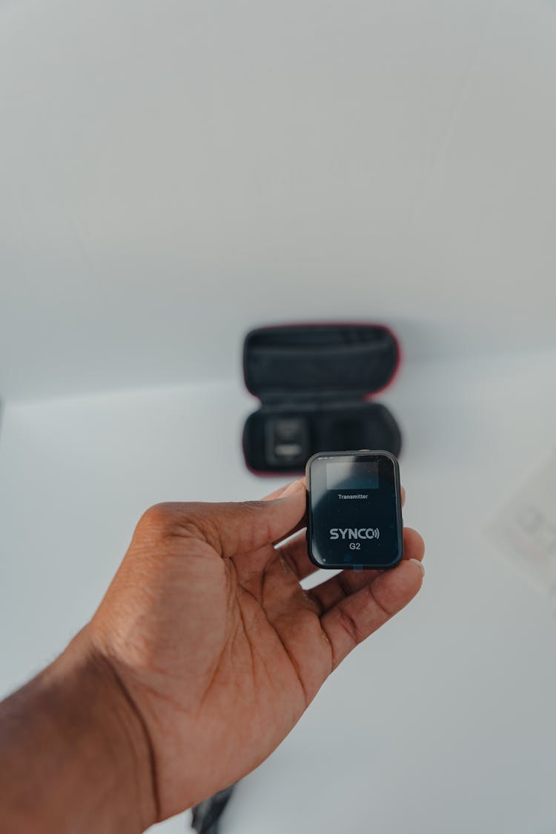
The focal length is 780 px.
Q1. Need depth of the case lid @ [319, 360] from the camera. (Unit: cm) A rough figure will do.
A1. about 79 centimeters

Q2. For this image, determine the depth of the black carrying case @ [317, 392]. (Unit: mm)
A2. about 809 millimeters

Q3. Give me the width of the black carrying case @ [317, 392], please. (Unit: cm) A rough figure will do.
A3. about 19 centimeters

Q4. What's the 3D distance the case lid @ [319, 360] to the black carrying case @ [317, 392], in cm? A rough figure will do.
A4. about 4 centimeters

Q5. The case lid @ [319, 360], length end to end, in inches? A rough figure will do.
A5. about 6 inches

